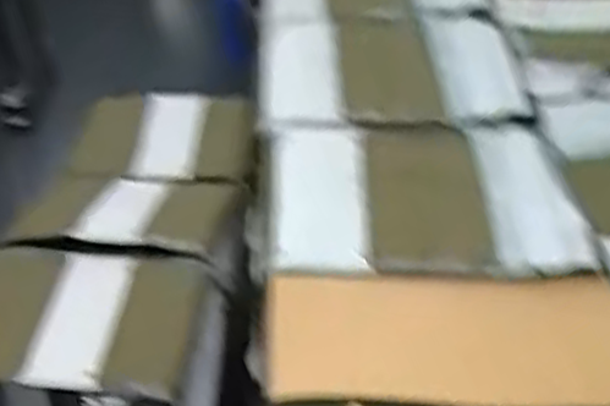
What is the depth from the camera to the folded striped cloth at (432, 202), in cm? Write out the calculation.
Edge pixels: (269, 217), (581, 215)
Physical span across the line of sight ~ 31.7 cm
Apparent span = sqrt((581 - 269)**2 + (217 - 215)**2) = 312 px
Focal length ~ 940 px
Distance = focal length * physical span / apparent span = 940 * 31.7 / 312 = 95.5 cm
